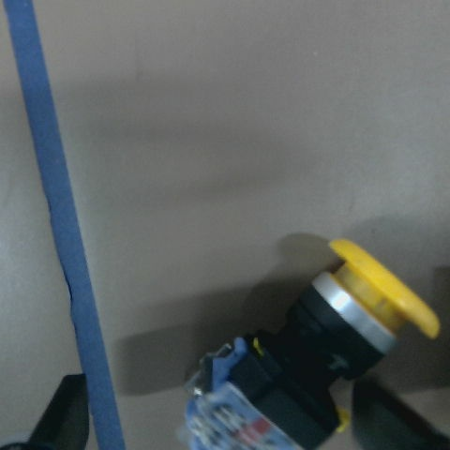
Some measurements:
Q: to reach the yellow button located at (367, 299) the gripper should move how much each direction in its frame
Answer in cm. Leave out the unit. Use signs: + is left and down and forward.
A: -4, -4, -3
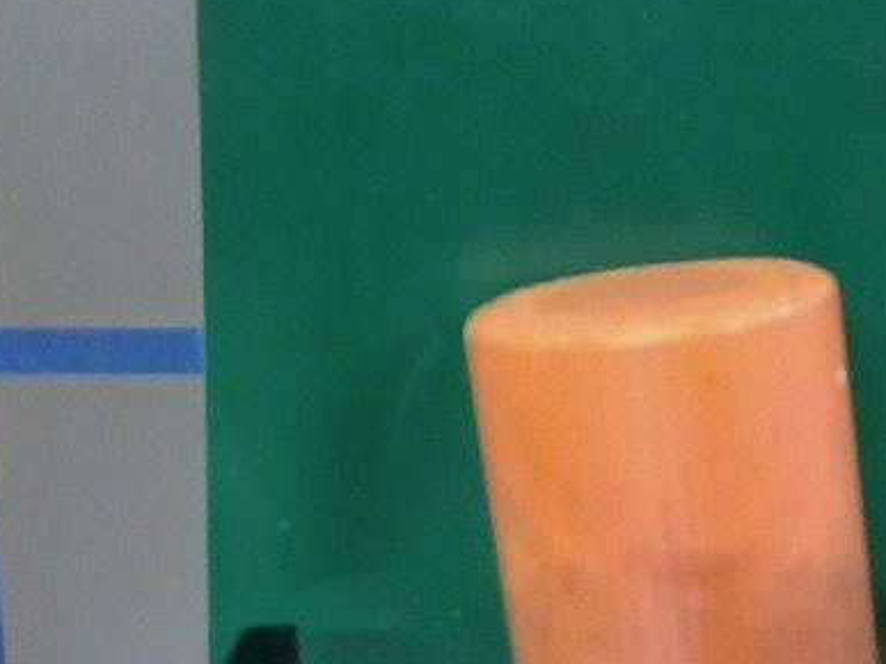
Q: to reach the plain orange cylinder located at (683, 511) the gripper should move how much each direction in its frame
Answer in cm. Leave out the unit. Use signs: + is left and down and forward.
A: -1, -3, -3
